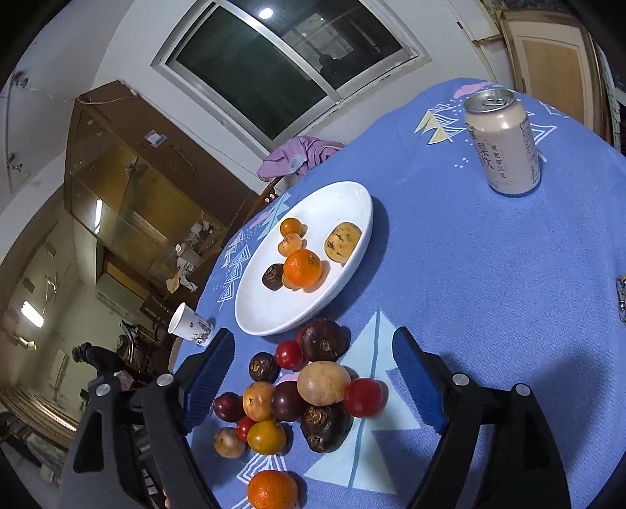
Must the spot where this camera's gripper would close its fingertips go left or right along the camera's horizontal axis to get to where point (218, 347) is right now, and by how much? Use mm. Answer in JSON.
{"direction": "left", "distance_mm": 43}

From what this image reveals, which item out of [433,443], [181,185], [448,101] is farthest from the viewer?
[181,185]

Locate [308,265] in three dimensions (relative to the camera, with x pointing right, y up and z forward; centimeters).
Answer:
(-0.8, 0.2, 27.3)

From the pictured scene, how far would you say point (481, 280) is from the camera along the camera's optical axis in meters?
0.158

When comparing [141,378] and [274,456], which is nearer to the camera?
[274,456]

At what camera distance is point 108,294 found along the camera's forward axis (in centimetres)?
328.6

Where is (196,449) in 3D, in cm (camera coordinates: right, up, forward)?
(-18.8, -29.1, 26.8)

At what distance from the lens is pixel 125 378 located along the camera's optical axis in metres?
2.105

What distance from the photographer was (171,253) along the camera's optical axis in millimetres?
1640

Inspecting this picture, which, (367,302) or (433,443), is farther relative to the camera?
(367,302)

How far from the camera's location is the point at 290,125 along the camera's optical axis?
1.325 meters

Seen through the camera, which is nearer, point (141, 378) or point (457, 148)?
point (457, 148)

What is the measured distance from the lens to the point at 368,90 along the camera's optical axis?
1014mm

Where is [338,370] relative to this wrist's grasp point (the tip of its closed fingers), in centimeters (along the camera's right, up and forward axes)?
(1.8, -4.6, 5.0)

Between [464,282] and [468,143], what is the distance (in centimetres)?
21.2

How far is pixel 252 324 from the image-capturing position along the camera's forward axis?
311 millimetres

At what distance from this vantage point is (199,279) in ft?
4.660

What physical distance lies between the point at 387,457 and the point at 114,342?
5037mm

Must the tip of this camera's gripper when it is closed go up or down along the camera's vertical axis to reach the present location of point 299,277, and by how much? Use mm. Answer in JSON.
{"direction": "up", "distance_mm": 24}

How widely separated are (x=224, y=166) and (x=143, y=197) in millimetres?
580

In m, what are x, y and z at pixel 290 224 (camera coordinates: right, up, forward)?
(-0.040, 0.070, 0.395)

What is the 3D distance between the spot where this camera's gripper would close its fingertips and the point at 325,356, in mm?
92

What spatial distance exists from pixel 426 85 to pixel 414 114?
89.8cm

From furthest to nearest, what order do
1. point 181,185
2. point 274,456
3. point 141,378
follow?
point 141,378
point 181,185
point 274,456

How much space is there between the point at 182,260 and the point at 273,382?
1398mm

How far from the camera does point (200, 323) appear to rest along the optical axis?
446 millimetres

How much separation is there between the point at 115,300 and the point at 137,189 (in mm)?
3668
